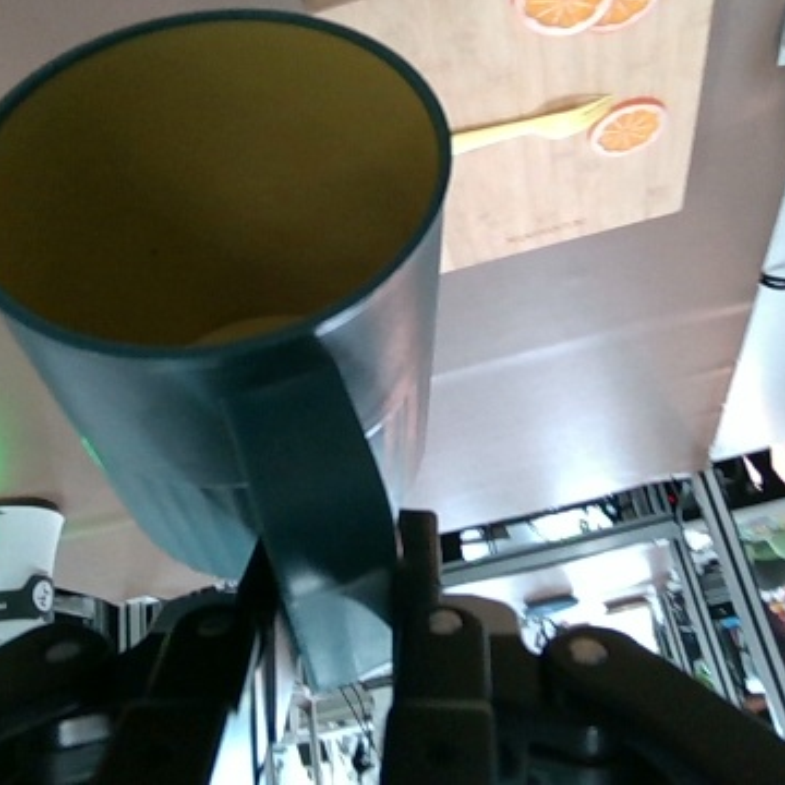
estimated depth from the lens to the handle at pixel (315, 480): 5 inches.
